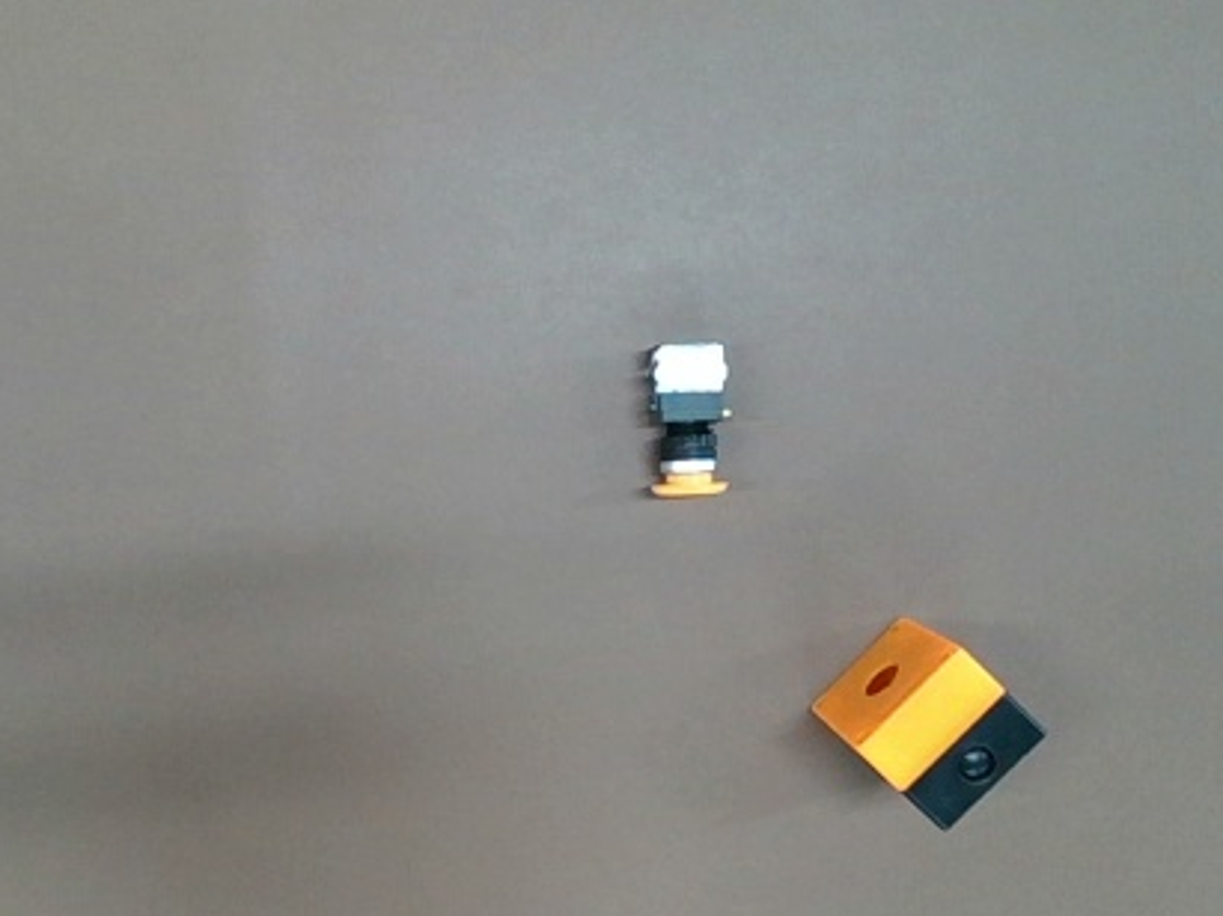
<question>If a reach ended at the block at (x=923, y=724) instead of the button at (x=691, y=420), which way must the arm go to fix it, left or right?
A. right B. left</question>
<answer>B</answer>
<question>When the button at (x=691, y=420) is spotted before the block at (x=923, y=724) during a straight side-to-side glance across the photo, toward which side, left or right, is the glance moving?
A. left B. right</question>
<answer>B</answer>
